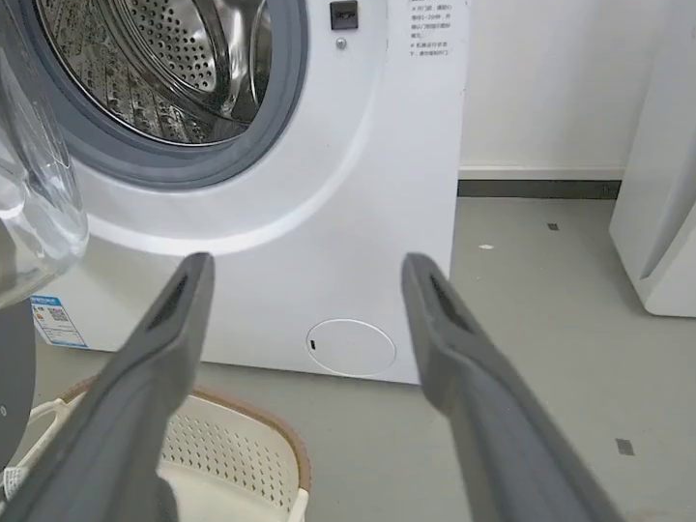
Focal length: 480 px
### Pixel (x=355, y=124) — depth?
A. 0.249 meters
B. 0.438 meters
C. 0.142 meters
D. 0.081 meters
B

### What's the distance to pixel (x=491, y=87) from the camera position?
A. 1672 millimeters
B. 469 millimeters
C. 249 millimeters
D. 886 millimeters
D

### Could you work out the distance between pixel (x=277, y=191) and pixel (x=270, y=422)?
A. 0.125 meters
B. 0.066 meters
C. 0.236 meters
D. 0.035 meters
C

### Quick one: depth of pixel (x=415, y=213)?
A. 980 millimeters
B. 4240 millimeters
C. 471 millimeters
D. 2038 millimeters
C

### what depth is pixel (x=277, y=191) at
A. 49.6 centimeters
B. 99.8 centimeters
A

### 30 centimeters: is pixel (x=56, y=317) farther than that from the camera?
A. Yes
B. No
A

